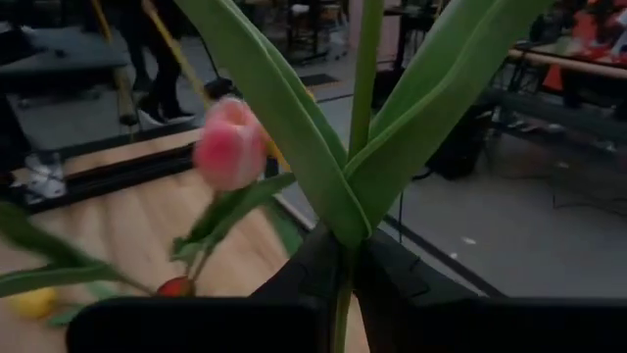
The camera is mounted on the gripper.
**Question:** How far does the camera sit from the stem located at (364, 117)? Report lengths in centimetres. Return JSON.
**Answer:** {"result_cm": 8.8}

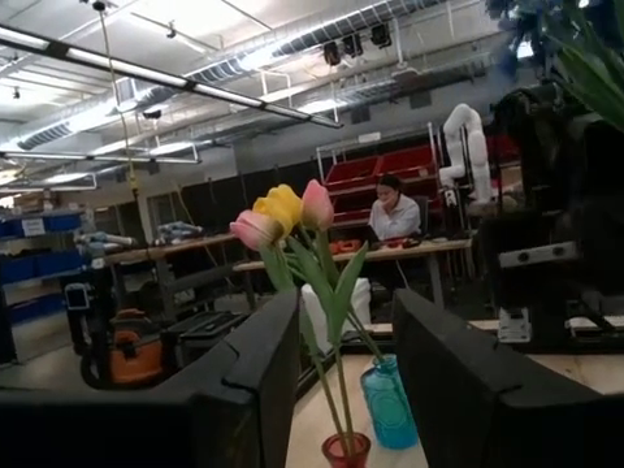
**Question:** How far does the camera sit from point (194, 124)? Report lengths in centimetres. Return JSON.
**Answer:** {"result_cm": 534.0}

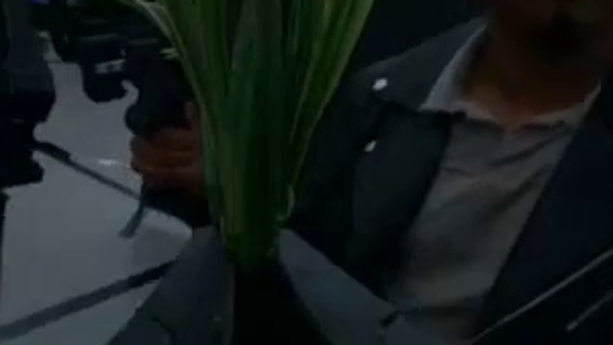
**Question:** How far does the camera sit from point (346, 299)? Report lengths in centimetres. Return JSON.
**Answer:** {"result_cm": 8.1}

